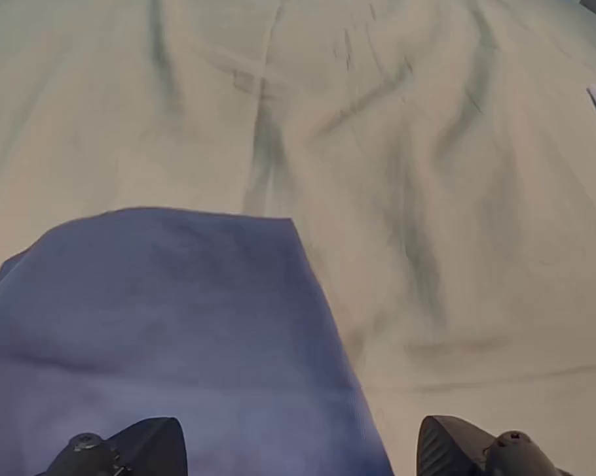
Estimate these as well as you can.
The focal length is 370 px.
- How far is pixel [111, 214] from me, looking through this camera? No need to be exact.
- 0.16 meters
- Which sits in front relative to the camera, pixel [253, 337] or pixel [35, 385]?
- Pixel [253, 337]
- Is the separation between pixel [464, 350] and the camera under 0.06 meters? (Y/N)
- N
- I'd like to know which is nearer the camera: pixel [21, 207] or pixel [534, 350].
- Pixel [534, 350]
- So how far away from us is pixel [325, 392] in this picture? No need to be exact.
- 0.12 meters
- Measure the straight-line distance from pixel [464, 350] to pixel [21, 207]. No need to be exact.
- 0.23 meters
